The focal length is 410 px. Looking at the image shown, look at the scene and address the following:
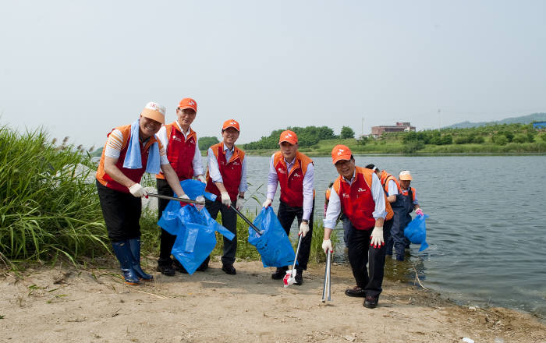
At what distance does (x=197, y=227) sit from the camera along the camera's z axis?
4.13 metres

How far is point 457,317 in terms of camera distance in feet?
13.5

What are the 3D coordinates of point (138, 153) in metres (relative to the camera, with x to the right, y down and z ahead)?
(-1.29, -0.18, 3.91)

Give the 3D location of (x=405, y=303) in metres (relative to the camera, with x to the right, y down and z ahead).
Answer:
(1.47, 1.47, 4.51)

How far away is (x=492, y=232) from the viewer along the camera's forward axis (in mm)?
9492

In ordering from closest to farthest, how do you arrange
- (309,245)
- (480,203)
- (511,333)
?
(511,333) < (309,245) < (480,203)

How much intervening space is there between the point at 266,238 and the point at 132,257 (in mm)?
1463

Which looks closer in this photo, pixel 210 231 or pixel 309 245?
pixel 210 231

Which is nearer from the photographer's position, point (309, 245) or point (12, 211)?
point (12, 211)

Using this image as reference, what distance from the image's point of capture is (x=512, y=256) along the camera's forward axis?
23.9ft

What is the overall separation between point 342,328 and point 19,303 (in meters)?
2.67

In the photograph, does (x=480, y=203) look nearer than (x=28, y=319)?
No

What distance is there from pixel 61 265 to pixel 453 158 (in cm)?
4285

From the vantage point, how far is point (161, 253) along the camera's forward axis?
15.5ft

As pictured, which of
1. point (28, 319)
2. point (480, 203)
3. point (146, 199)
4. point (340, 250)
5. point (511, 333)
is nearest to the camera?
point (28, 319)

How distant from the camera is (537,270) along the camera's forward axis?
634cm

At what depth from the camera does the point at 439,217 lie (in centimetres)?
1150

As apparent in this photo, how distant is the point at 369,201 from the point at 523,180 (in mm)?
21064

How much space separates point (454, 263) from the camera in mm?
6809

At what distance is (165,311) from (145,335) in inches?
19.2

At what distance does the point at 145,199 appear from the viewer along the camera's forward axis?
6.29 metres

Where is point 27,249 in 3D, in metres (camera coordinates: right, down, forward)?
(-2.49, 0.79, 4.12)

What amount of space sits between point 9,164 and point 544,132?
68.0 meters
